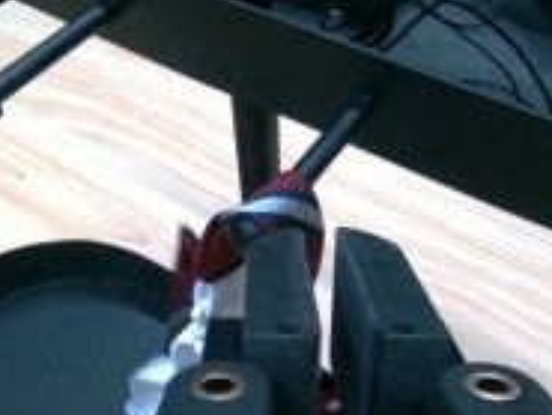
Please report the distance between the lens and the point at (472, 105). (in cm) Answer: 11.8
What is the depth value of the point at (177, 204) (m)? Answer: 0.373
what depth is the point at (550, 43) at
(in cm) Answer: 162.6
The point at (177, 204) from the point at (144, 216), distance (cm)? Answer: 2.0
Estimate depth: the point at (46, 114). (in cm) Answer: 43.5
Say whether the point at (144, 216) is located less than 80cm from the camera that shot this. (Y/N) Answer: Y.
